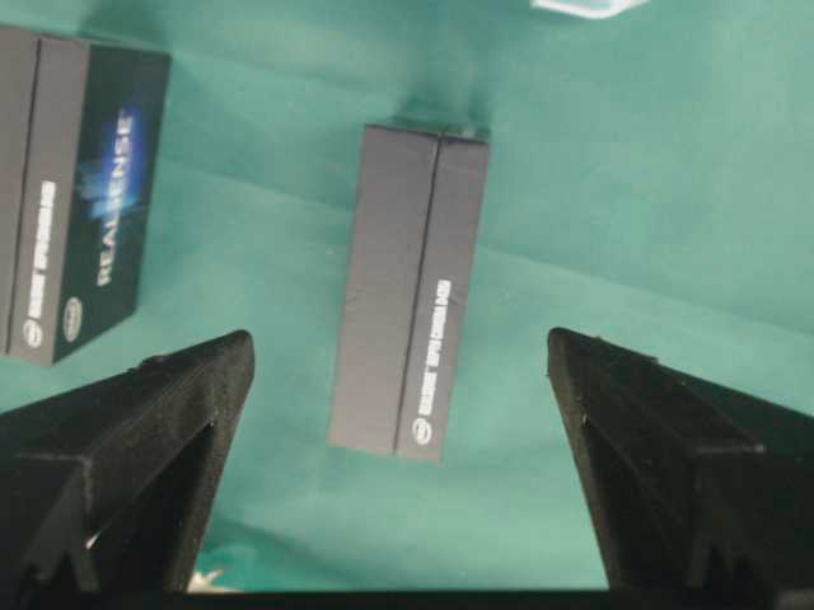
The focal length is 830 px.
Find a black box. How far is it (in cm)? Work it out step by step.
Location: (80, 101)
Edges: (39, 362), (85, 41)
Span in the image = sqrt((85 - 39)^2 + (362 - 41)^2) = 324 px
True span: about 14.1 cm
Distance = focal length * true span / span in the image = 830 * 14.1 / 324 = 36.1 cm
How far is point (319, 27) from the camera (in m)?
0.408
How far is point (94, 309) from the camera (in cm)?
40.2
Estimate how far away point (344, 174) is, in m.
0.425
